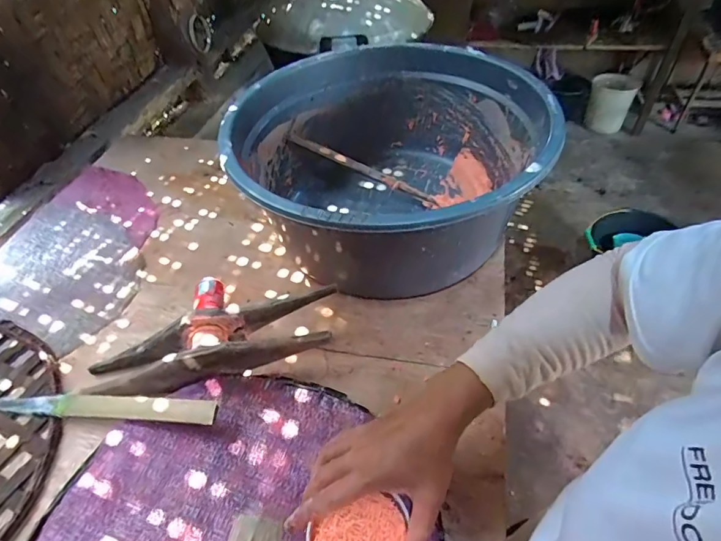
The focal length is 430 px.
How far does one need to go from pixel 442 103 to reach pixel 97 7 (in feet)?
2.604

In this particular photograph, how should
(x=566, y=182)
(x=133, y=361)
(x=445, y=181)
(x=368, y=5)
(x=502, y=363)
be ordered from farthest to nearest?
(x=566, y=182), (x=368, y=5), (x=445, y=181), (x=133, y=361), (x=502, y=363)

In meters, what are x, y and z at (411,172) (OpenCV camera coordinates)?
(0.087, -0.167, 0.739)

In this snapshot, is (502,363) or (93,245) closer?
(502,363)

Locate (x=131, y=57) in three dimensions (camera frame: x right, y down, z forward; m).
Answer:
(-0.561, -0.522, 1.066)

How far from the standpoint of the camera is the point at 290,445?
43.1cm

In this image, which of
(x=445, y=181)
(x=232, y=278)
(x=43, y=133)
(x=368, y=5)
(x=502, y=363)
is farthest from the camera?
(x=368, y=5)

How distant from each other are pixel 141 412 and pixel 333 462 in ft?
0.681

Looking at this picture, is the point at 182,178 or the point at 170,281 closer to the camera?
the point at 170,281

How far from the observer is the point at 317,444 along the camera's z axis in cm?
42.9

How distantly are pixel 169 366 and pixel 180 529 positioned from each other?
0.149m

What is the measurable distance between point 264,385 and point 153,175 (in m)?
0.507

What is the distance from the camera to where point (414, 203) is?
67.3 centimetres

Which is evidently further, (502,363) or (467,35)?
(467,35)

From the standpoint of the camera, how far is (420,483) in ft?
1.110

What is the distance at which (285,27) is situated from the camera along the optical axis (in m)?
1.007

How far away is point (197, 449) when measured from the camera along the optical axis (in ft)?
1.409

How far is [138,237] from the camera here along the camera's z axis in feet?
2.186

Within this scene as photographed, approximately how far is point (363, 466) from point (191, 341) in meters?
0.251

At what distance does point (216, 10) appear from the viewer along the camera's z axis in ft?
4.356

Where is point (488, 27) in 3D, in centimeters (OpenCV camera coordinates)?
(68.9, -130.9, 234.4)

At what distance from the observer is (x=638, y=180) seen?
7.235ft

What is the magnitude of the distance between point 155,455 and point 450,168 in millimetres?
585
